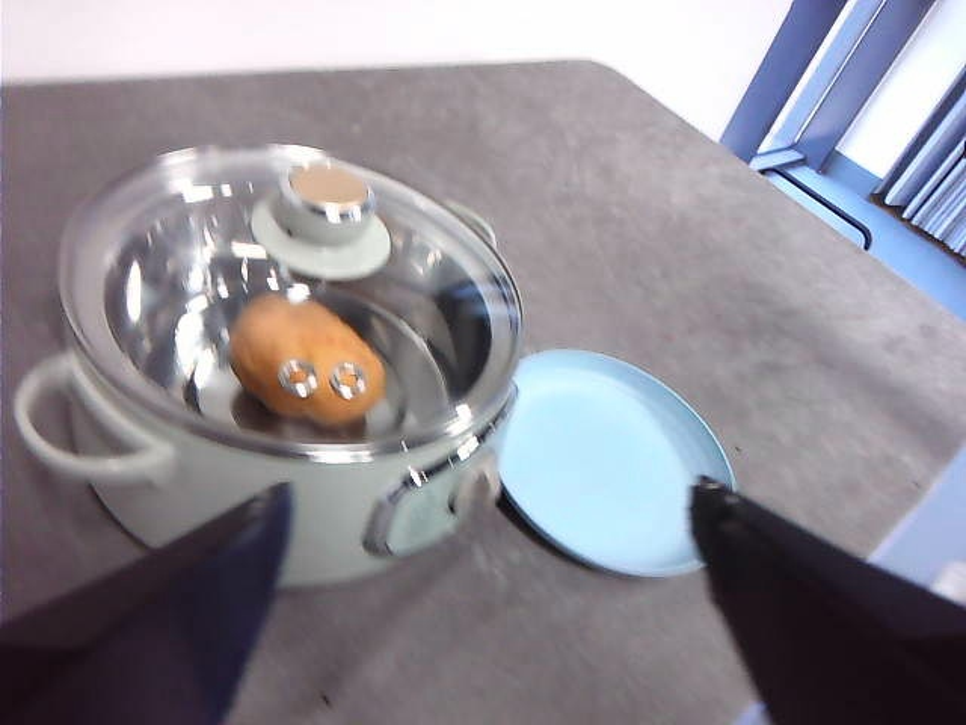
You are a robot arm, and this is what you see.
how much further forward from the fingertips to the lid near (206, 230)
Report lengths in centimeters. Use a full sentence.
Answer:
The approach-axis offset between the TCP and the lid near (206, 230) is 30.4 cm.
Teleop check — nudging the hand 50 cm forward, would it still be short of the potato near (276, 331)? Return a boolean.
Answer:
false
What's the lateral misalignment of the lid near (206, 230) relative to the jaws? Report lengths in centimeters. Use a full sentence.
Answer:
The left/right displacement of the lid near (206, 230) relative to the tool tip is 17.5 cm left.
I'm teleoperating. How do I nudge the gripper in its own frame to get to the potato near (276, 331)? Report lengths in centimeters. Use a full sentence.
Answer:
The gripper should go 12.4 cm left, 4.8 cm down and 25.7 cm forward.
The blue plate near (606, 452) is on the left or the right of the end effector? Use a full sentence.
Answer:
Relative to the end effector, the blue plate near (606, 452) falls on the right.
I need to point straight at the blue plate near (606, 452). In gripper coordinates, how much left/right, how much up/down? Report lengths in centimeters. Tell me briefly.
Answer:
The gripper should go 8.7 cm right and 18.0 cm down.
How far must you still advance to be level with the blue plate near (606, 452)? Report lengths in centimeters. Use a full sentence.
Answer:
In the pointing direction, the distance still to close between the jaws and the blue plate near (606, 452) is 36.1 cm.
